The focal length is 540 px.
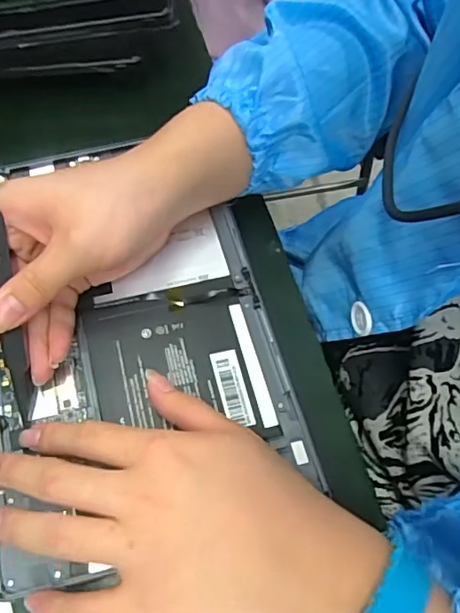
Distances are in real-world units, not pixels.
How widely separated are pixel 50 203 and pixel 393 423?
251 millimetres

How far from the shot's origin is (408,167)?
26.6 cm

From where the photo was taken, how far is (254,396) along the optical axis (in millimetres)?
293

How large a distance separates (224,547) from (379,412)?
0.185 m

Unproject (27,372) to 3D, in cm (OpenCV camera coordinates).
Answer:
(-11.0, 3.5, 27.7)

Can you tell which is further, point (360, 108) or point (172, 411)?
point (360, 108)

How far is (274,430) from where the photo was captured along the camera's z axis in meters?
0.286

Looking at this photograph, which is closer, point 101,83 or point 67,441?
point 67,441

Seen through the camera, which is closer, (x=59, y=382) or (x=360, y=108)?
(x=59, y=382)

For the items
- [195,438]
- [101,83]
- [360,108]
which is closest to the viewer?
[195,438]

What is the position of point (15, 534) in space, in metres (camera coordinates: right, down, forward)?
(-0.095, 0.100, 0.227)

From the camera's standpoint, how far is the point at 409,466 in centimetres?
33.6

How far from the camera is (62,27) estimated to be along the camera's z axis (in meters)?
0.358

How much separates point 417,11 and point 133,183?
0.652 feet

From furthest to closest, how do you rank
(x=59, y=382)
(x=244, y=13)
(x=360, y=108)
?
(x=244, y=13), (x=360, y=108), (x=59, y=382)

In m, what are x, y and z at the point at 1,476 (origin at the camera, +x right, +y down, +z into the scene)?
(-0.109, 0.080, 0.244)

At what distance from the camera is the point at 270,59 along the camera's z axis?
0.978 feet

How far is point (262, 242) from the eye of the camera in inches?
14.13

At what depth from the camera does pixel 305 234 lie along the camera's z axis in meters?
0.523

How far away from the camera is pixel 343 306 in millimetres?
344

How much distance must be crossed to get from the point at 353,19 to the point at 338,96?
0.042m

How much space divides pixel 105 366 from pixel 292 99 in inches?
7.14
